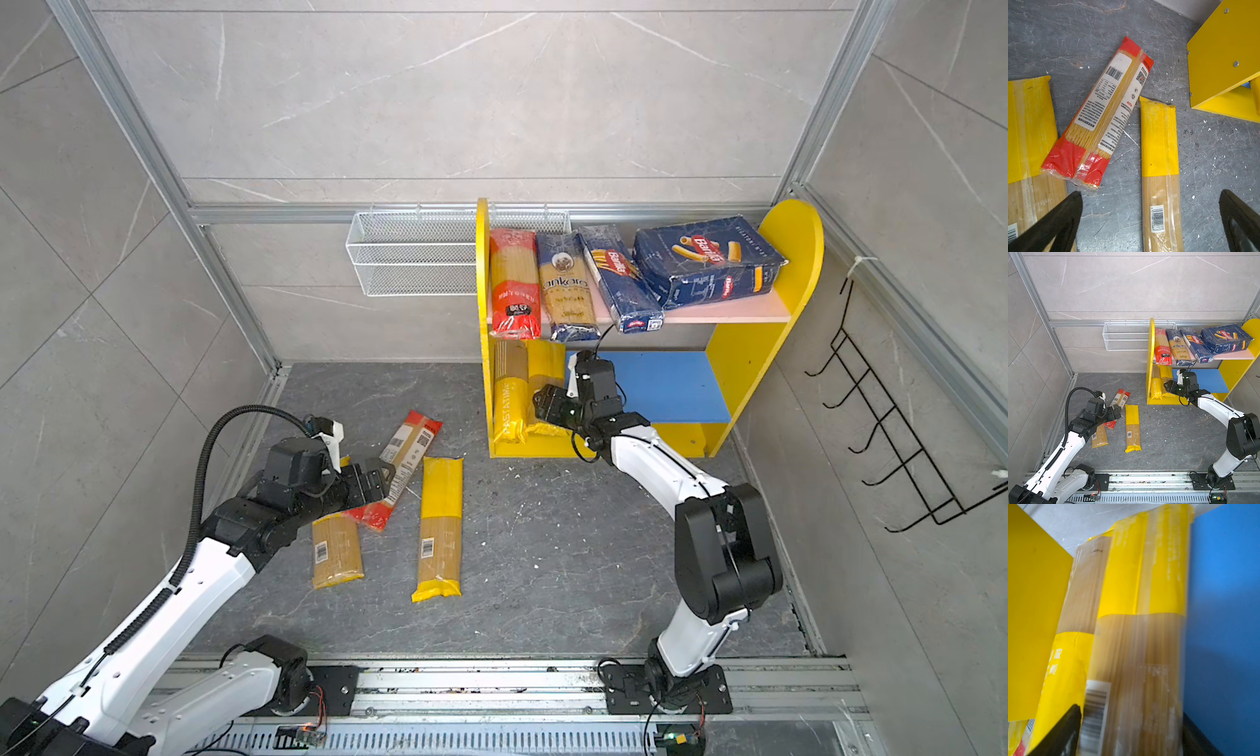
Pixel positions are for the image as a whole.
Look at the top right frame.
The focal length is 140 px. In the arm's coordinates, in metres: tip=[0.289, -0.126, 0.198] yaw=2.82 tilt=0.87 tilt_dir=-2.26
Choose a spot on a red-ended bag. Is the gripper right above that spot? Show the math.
Red-ended bag: pixel (1103, 113)
Spot straight below the gripper: (1109, 182)
Offset right in the picture ≈ -0.025 m
Offset up in the picture ≈ 0.110 m
Picture right, in the arm's axes = (cos(yaw), sin(yaw)) = (cos(2.82), sin(2.82)) = (-0.949, 0.316)
Picture up, in the arm's axes = (-sin(yaw), cos(yaw)) = (-0.316, -0.949)
Move = offset right × picture right + offset up × picture up = -0.025 × (-0.949, 0.316) + 0.110 × (-0.316, -0.949) = (-0.011, -0.112) m
Target = tip + move = (0.289, -0.126) + (-0.011, -0.112) = (0.278, -0.238) m
Length of the move = √((-0.011)² + (-0.112)²) = 0.113 m
Lined up (within 0.02 m)? 0.113 ≥ 0.02, so no
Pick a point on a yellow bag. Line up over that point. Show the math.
Yellow bag: pixel (1159, 152)
Spot straight below the gripper: (1109, 182)
Offset right in the picture ≈ 0.091 m
Offset up in the picture ≈ 0.050 m
Picture right, in the arm's axes = (cos(yaw), sin(yaw)) = (cos(2.82), sin(2.82)) = (-0.949, 0.316)
Picture up, in the arm's axes = (-sin(yaw), cos(yaw)) = (-0.316, -0.949)
Move = offset right × picture right + offset up × picture up = 0.091 × (-0.949, 0.316) + 0.050 × (-0.316, -0.949) = (-0.102, -0.019) m
Target = tip + move = (0.289, -0.126) + (-0.102, -0.019) = (0.187, -0.145) m
Length of the move = √((-0.102)² + (-0.019)²) = 0.104 m
Lined up to begin with (within 0.02 m)? 0.104 ≥ 0.02, so no
